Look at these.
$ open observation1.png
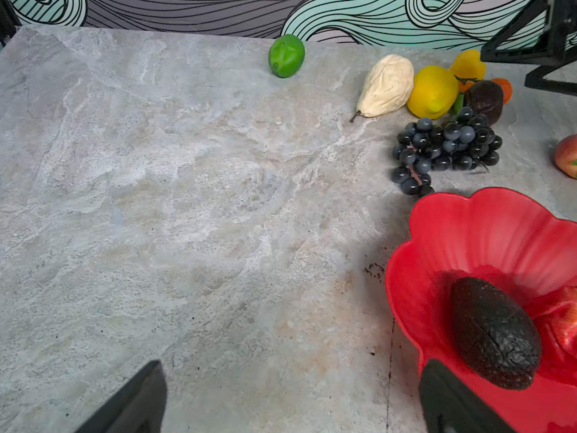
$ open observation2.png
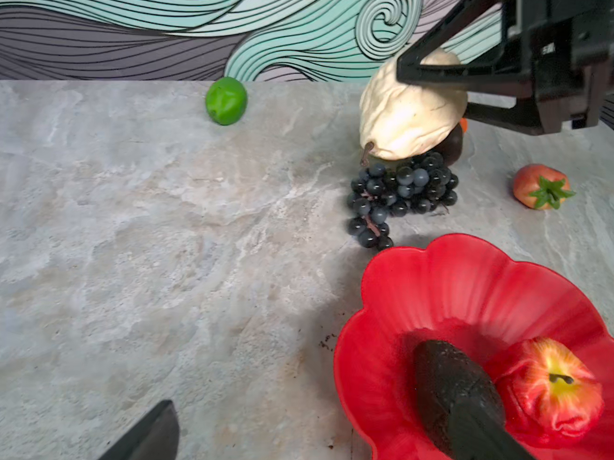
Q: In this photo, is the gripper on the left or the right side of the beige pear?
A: left
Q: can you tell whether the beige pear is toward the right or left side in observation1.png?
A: right
